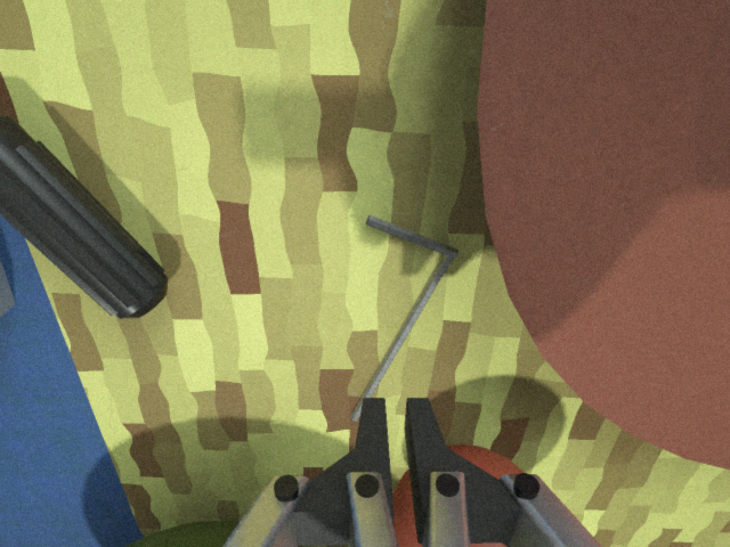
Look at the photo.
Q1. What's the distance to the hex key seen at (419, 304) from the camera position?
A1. Its depth is about 13.8 centimeters.

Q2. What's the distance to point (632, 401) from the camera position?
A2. Its depth is about 13.1 centimeters.

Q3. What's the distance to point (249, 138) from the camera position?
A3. Its depth is about 11.5 centimeters.

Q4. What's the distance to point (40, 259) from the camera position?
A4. Its depth is about 13.3 centimeters.

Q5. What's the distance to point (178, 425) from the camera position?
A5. Its depth is about 17.0 centimeters.

